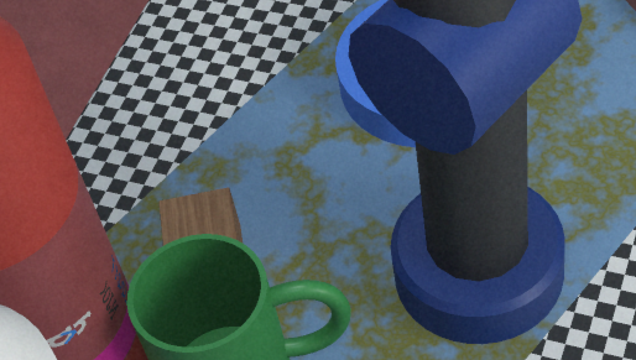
Q: What's the range from the camera to pixel (183, 301), in metres?
A: Depth: 0.707 m.
Q: Which one's nearer, pixel (399, 142) or pixel (0, 240)?
A: That would be pixel (0, 240).
Q: distance camera the mug at (209, 308)
[metres]
A: Estimated at 0.721 m.
Q: Estimate the distance from the camera to pixel (479, 218). [metres]
A: That's 0.655 m.
Q: How far away does pixel (517, 250) sit from the point where this was shot, in metres?
A: Somewhere near 0.691 m.
